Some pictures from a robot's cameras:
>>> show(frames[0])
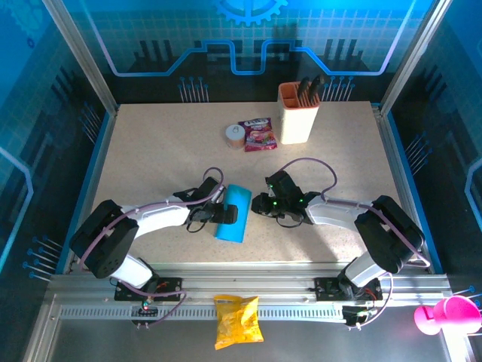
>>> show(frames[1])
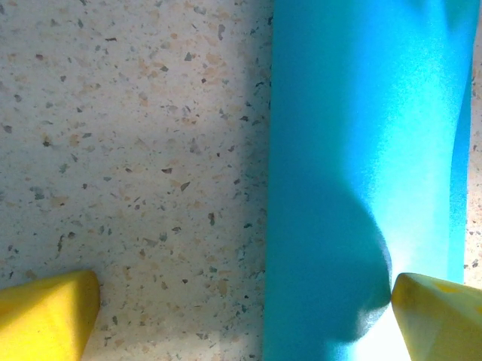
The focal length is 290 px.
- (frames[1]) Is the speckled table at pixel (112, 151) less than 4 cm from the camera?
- no
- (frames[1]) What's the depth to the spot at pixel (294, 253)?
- 8.9 cm
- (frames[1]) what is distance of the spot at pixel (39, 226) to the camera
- 9.0 cm
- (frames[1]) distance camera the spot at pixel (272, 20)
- 9.9 cm
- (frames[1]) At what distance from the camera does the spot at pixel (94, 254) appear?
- 9.4 cm
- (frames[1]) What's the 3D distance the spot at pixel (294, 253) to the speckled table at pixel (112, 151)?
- 6.5 cm
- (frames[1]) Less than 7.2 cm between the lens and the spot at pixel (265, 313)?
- no
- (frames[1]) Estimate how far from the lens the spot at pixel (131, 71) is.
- 9.2 cm
